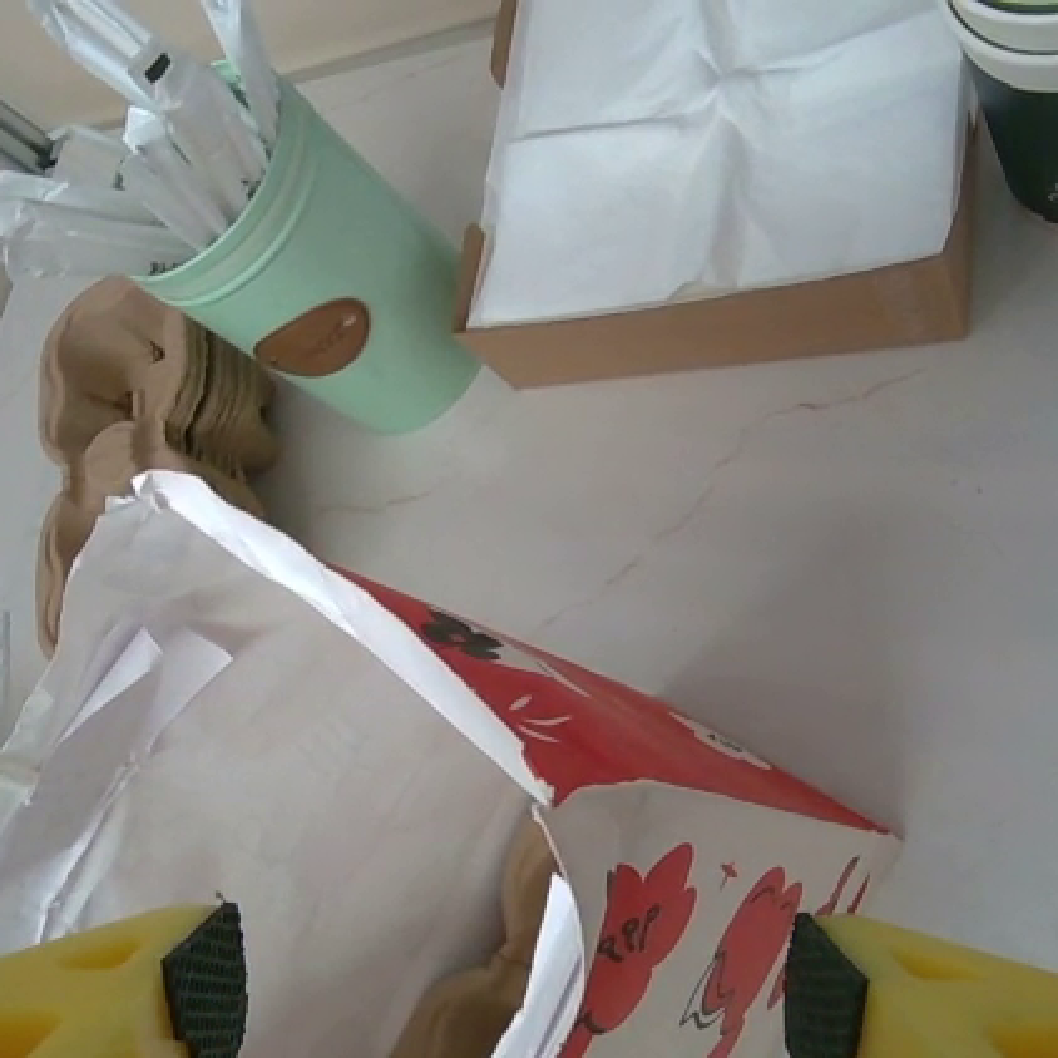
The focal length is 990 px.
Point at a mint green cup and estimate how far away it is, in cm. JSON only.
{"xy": [332, 277], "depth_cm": 41.5}
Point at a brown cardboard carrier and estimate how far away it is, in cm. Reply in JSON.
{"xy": [911, 302], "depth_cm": 35.9}
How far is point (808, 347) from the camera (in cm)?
40.1
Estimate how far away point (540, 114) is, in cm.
46.1
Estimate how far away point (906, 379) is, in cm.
38.5
